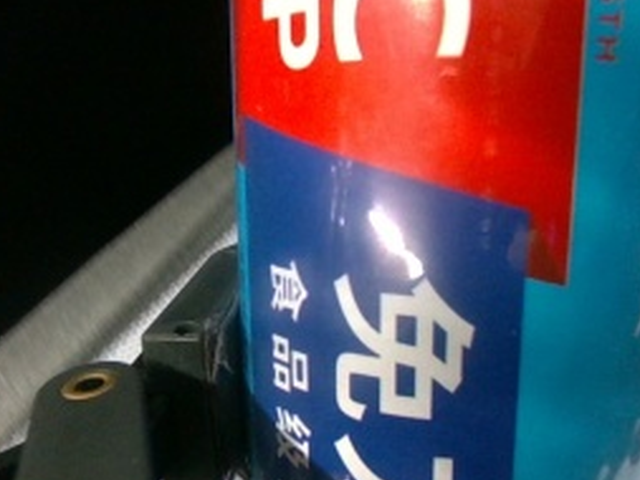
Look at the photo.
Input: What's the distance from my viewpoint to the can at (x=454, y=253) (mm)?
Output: Maybe 50 millimetres.
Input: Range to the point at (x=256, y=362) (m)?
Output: 0.068 metres.
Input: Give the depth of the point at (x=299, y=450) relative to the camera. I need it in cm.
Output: About 6.3 centimetres from the camera.
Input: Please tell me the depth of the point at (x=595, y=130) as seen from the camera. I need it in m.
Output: The camera is 0.047 metres from the point at (x=595, y=130).
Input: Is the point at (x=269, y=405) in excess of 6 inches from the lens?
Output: No
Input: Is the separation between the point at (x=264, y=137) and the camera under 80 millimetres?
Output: Yes
